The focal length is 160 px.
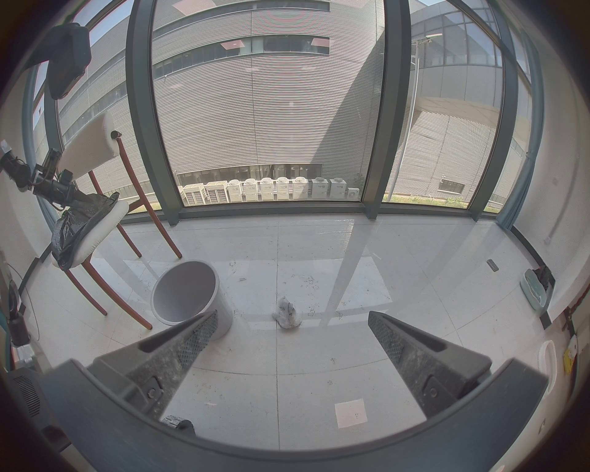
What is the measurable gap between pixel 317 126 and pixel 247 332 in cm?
110.3

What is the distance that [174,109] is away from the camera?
65.1 cm

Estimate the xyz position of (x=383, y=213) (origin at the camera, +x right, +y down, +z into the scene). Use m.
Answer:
(0.710, -0.177, 1.148)

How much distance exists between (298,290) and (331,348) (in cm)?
27.1

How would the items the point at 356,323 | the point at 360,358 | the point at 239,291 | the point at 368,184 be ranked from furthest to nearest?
the point at 368,184 → the point at 239,291 → the point at 356,323 → the point at 360,358

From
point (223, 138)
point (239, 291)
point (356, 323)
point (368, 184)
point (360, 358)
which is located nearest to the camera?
point (360, 358)

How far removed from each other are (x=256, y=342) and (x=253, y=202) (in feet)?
2.915

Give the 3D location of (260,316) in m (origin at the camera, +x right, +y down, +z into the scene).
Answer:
(-0.132, 0.315, 0.574)

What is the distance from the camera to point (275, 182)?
1043 millimetres

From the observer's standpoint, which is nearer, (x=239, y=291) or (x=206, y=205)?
(x=239, y=291)

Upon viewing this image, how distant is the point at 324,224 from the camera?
3.349ft

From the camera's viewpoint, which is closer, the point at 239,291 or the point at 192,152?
the point at 239,291

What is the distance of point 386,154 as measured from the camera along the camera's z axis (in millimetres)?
796

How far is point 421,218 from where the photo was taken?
3.707 ft

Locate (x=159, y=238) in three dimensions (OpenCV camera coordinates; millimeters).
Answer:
(-929, 20, 888)

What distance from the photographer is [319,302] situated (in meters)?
0.623

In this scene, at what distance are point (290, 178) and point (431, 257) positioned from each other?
106.4 centimetres

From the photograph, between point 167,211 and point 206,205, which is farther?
point 206,205

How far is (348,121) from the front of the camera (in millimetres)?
811

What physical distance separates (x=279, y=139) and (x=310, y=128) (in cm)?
19.5

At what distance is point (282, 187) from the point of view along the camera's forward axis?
106.7 cm

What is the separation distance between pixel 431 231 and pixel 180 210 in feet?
6.394

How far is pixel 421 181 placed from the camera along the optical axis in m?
1.063
